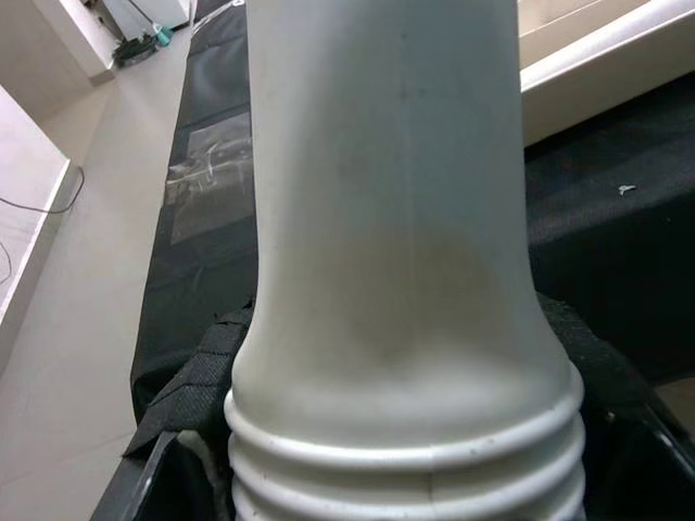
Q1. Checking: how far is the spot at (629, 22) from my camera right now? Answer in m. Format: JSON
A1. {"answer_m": 0.234}

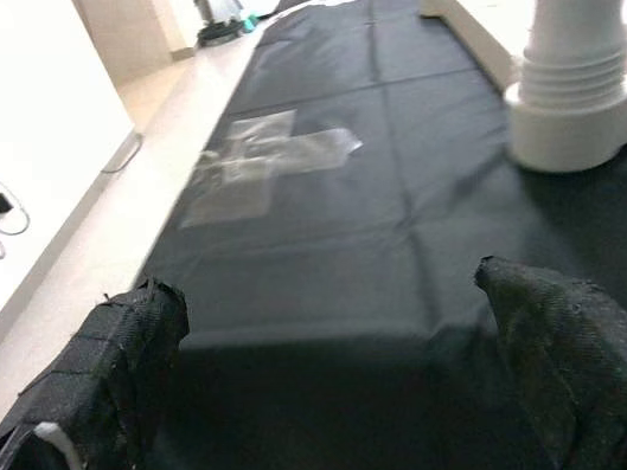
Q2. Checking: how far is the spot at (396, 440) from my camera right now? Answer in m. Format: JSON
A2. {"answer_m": 0.208}

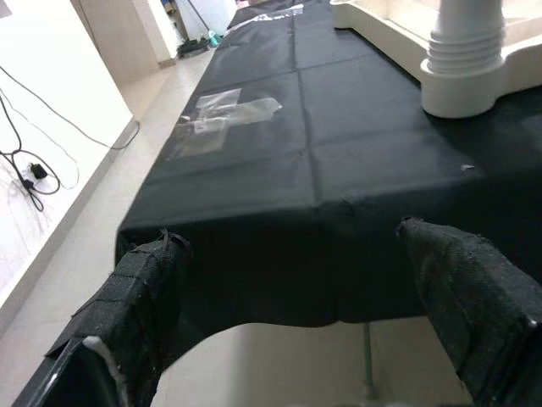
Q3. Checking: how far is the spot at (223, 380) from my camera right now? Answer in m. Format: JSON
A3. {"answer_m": 0.850}

